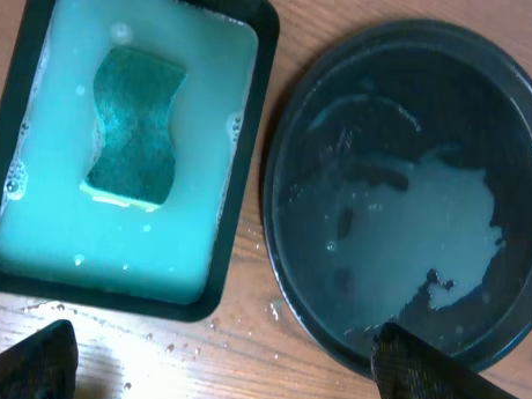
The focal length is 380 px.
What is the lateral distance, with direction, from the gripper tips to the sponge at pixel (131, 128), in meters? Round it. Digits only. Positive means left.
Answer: 0.07
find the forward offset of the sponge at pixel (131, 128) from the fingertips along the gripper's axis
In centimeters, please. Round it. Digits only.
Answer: 22
